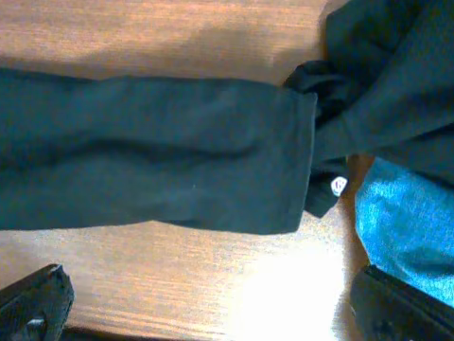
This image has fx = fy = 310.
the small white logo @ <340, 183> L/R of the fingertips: right
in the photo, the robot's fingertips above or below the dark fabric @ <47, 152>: below
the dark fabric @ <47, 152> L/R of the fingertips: left
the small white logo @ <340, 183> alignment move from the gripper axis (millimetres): right by 117; down by 55
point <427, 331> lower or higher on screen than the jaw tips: lower
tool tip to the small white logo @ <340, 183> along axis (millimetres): 177
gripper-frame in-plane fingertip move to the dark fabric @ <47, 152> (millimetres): left by 149; down by 30
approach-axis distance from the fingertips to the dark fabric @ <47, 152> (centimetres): 18.7
